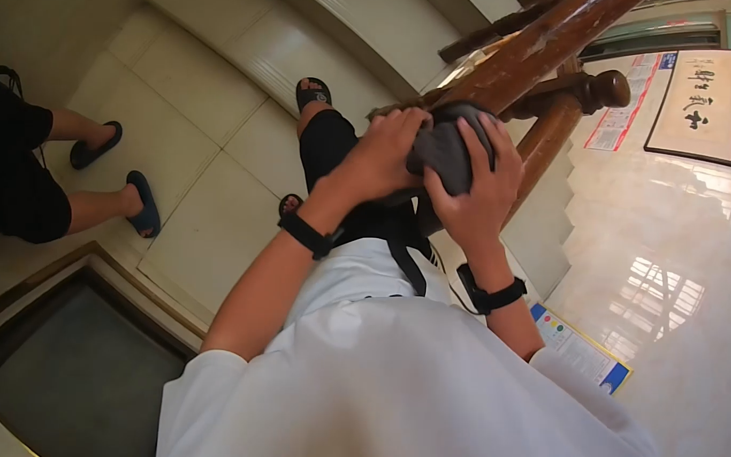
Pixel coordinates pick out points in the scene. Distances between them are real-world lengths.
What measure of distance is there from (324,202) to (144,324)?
1.170 meters

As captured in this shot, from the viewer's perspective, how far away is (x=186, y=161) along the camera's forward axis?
3.758 feet

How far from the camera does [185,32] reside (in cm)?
103.5

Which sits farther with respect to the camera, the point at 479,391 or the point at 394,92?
the point at 394,92

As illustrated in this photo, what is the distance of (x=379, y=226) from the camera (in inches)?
19.95

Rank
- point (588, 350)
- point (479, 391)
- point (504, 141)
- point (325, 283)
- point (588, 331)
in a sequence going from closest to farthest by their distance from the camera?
point (479, 391) → point (504, 141) → point (325, 283) → point (588, 350) → point (588, 331)

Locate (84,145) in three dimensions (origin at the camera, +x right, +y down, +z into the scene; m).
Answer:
(-1.123, -0.375, 0.942)

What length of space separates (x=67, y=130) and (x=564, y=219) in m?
2.489

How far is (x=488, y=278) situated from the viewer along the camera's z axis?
37.3 cm

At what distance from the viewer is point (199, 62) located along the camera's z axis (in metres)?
1.081

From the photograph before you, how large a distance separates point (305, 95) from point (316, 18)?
0.283 metres

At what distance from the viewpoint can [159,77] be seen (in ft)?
3.433

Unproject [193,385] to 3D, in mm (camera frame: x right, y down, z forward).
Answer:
(-167, 152, 262)

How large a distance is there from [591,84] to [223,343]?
85.8cm

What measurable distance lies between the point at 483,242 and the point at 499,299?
8.1 centimetres

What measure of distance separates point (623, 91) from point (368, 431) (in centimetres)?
79.4

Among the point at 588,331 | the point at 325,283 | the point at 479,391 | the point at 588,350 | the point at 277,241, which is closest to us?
the point at 479,391

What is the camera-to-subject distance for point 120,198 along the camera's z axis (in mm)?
961

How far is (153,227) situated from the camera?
1.162 m

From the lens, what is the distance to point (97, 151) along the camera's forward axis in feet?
3.289

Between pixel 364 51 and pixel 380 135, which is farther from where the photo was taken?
pixel 364 51

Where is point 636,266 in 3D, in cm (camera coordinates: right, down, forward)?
(146.4, 15.8, 130.7)

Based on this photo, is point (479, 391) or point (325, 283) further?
point (325, 283)
